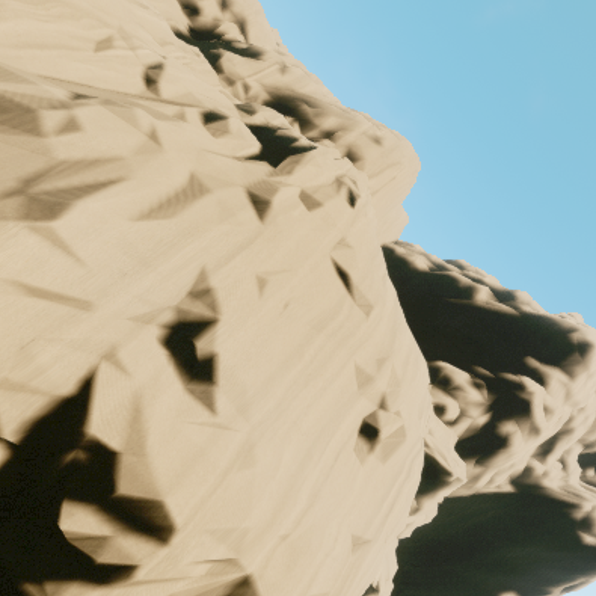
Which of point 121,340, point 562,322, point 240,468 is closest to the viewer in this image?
point 121,340

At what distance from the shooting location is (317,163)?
14.5 m

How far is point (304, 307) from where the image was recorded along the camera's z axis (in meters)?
11.2

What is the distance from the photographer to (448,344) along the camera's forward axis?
28316mm

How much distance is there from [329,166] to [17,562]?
12351 millimetres

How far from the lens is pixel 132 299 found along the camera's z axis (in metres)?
8.94

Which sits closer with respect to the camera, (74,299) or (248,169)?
(74,299)

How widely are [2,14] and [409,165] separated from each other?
19.1 meters

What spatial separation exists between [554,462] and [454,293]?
13.7 m

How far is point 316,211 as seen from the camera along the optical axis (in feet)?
41.0

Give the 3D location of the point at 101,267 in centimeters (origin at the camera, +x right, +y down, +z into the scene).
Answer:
(-310, -45, 826)

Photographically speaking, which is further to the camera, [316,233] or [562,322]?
[562,322]

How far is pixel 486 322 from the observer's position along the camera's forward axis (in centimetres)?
2878

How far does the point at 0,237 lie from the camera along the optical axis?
730cm

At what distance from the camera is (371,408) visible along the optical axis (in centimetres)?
1302

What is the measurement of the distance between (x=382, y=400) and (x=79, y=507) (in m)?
7.76

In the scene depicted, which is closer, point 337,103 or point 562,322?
point 337,103

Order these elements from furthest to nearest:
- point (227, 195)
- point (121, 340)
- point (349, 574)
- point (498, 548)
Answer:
point (498, 548), point (349, 574), point (227, 195), point (121, 340)

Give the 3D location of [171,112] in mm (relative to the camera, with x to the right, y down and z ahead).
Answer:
(-3044, -4541, 12850)

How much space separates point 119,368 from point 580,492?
33.3m

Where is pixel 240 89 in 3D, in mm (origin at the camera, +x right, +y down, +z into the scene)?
(-2282, -8766, 21790)

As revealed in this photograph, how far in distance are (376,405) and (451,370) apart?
14201 mm

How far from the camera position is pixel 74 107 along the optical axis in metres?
9.90
